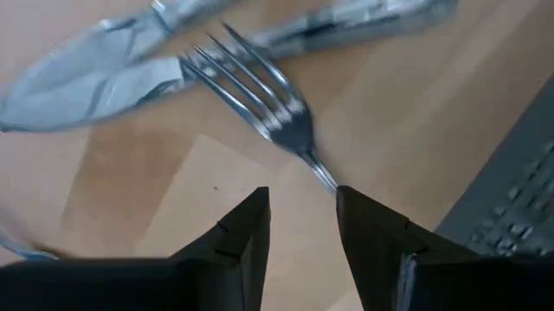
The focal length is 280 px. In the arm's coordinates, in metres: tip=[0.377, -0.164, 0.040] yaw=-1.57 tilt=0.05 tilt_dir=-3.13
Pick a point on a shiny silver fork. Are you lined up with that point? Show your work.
Shiny silver fork: at (291, 130)
Spot straight below the gripper: (297, 156)
Error right in the image ≈ -0.004 m
Error up in the image ≈ 0.015 m
Image right, in the arm's axes = (cos(yaw), sin(yaw)) = (cos(-1.57), sin(-1.57)) = (0.001, -1.000)
Image up, in the arm's axes = (-sin(yaw), cos(yaw)) = (1.000, 0.001)
Move = error right × image right + error up × image up = -0.004 × (0.001, -1.000) + 0.015 × (1.000, 0.001) = (0.015, 0.004) m
New position = tip + move = (0.377, -0.164) + (0.015, 0.004) = (0.392, -0.160) m
Distance to move = √(0.015² + 0.004²) = 0.016 m
Lined up (within 0.02 m)? 0.016 < 0.02, so yes
